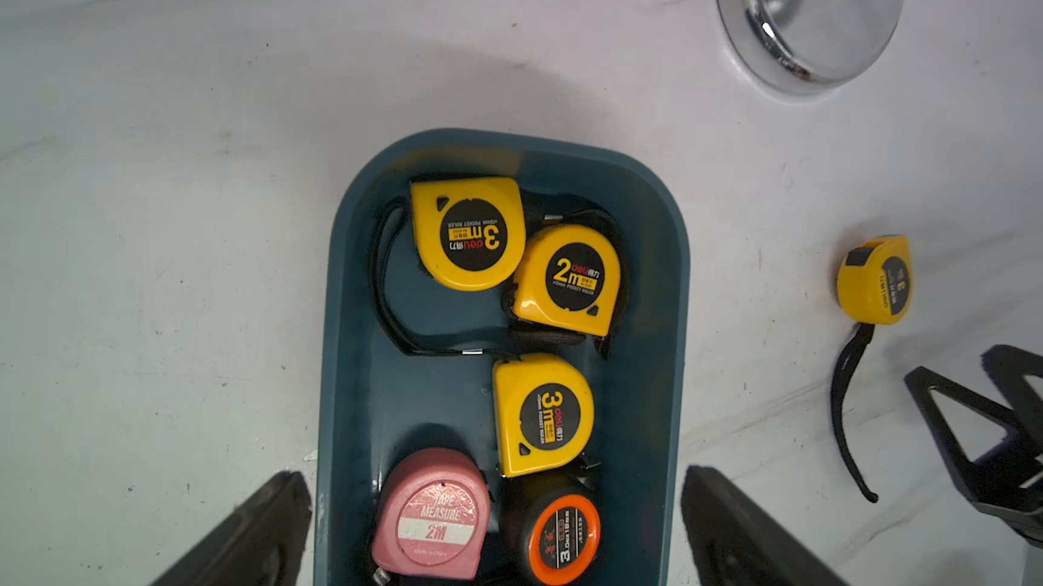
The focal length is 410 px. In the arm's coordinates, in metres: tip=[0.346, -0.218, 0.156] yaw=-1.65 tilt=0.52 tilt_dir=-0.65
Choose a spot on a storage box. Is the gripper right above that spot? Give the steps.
Storage box: pixel (420, 397)
Where the gripper would land: (409, 346)
Error right in the image: about 0.006 m
Error up in the image: about -0.029 m
Image right, in the arm's axes = (cos(yaw), sin(yaw)) = (cos(-1.65), sin(-1.65)) = (-0.079, -0.997)
Image up, in the arm's axes = (-sin(yaw), cos(yaw)) = (0.997, -0.079)
Move = error right * image right + error up * image up = 0.006 * (-0.079, -0.997) + (-0.029) * (0.997, -0.079) = (-0.029, -0.004) m
Goal = tip + move = (0.346, -0.218) + (-0.029, -0.004) = (0.317, -0.222) m
Distance to move = sqrt((-0.029)^2 + (-0.004)^2) = 0.029 m
Lined up (within 0.02 m)? 0.029 >= 0.02, so no
